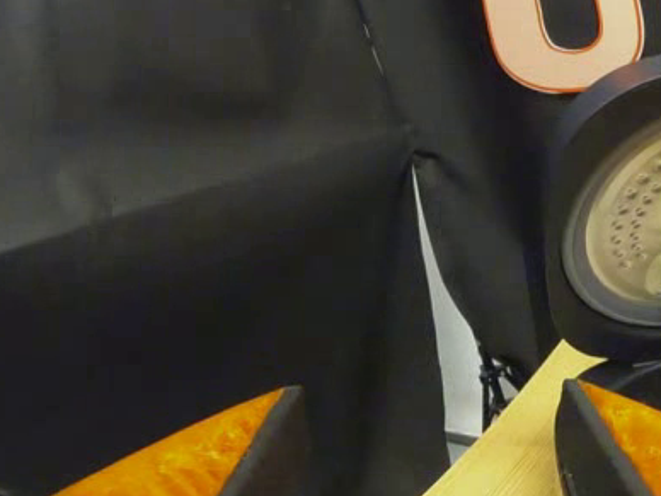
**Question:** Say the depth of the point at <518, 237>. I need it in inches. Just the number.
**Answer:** 42.4

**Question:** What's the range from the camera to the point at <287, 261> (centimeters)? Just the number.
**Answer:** 87.4

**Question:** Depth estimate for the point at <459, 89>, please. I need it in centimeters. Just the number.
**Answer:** 97.2

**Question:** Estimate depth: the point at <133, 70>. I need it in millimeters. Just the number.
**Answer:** 669

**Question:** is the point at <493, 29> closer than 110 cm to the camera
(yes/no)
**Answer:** Yes

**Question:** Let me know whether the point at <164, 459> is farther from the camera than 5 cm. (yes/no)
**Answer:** Yes

